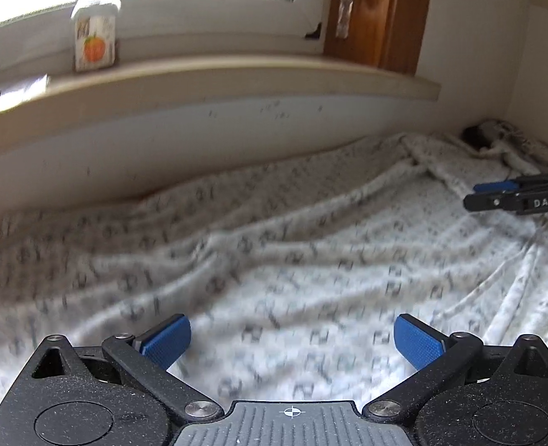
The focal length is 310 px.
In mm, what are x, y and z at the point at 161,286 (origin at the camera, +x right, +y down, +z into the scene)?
(-63, 35, 165)

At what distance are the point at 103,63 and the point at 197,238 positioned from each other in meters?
0.177

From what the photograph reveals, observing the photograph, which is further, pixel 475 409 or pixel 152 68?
pixel 152 68

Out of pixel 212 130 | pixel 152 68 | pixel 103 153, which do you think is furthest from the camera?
pixel 212 130

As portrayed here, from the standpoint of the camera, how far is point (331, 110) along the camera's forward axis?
1.115 feet

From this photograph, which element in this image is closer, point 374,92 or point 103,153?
point 103,153

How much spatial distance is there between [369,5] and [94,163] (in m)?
0.358

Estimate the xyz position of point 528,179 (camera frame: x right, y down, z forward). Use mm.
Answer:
(289, -55, 268)

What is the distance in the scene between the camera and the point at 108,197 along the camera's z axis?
250mm

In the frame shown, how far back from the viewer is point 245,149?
0.309 meters

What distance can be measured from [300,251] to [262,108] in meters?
0.161

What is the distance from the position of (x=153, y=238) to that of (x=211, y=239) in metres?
0.045

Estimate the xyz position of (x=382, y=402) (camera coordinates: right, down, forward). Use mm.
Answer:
(24, 40, 59)

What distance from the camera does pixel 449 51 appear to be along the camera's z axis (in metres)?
0.397

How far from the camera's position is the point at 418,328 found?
0.107 metres

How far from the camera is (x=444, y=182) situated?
0.331 m

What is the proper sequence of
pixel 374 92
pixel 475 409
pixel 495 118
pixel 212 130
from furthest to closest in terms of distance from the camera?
pixel 495 118
pixel 374 92
pixel 212 130
pixel 475 409

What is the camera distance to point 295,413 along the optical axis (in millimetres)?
58

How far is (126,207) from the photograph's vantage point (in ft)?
0.731

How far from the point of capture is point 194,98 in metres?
0.212

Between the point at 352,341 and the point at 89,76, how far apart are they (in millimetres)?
242
